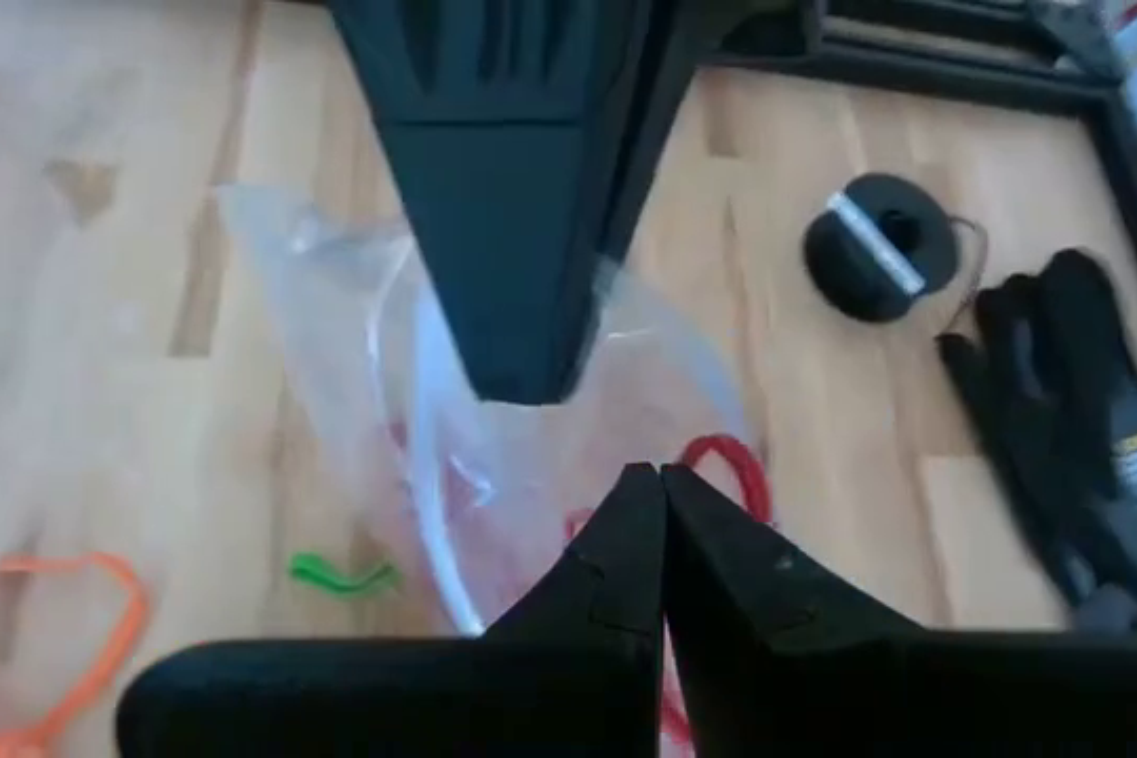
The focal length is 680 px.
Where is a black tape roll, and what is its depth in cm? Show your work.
Position in the image: (895, 203)
Endpoints: (830, 301), (932, 198)
Size in pixels = √((932 − 830)² + (301 − 198)²) = 145 px
True size ≈ 7.1 cm
Depth = focal length × true size / size in pixels = 680 × 7.1 / 145 = 33.3 cm
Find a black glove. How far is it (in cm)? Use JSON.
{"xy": [1125, 451], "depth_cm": 33.2}
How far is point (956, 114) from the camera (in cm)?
42.2
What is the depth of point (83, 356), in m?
0.253
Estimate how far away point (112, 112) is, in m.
0.290
